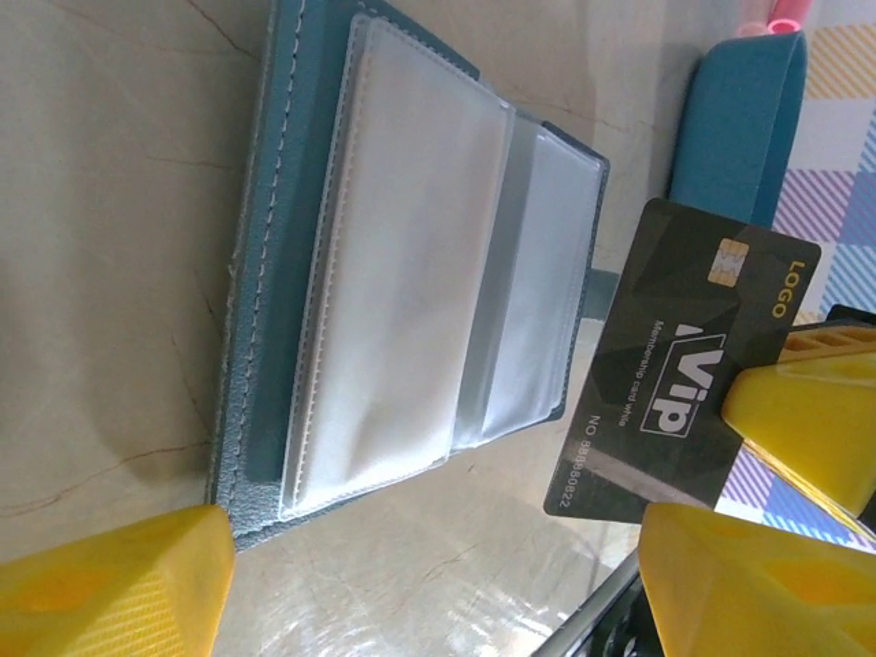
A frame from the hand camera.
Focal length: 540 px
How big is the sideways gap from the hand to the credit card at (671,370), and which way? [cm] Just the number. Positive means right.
6.1

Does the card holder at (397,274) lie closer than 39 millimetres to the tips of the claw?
Nope

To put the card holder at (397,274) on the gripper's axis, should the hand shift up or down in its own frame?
up

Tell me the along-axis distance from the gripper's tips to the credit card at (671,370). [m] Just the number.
0.051

